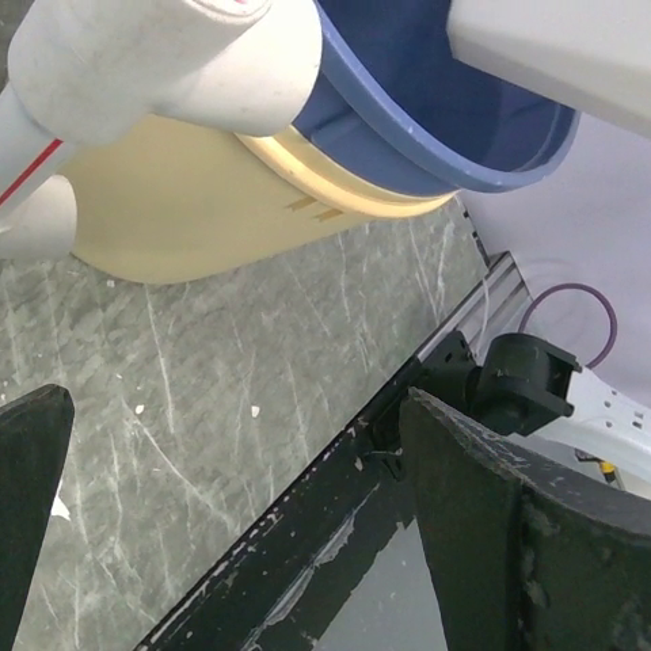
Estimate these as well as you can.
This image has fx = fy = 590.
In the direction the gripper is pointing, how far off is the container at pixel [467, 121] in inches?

approximately 7.7 inches

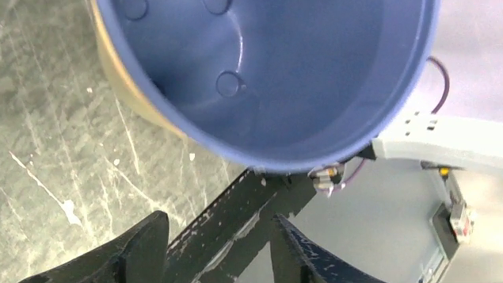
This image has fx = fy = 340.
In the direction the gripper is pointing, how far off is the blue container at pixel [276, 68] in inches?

approximately 8.9 inches

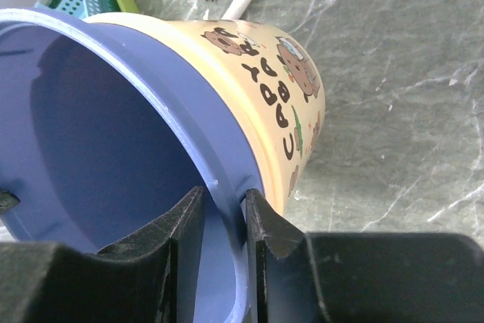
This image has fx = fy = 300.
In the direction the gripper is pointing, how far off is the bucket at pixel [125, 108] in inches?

approximately 5.3 inches

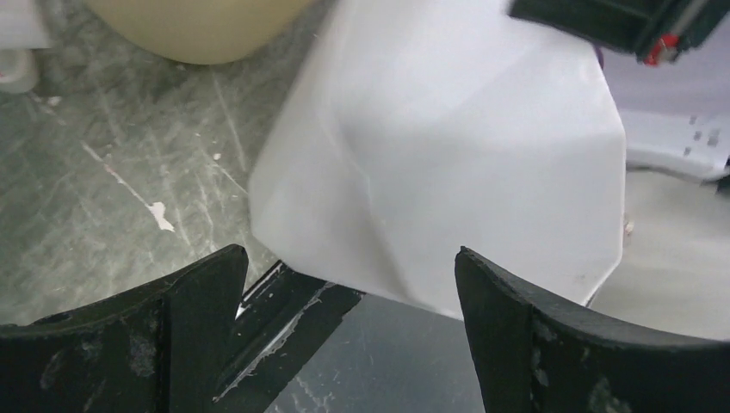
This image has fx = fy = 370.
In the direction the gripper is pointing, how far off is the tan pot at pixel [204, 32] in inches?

approximately 7.9 inches

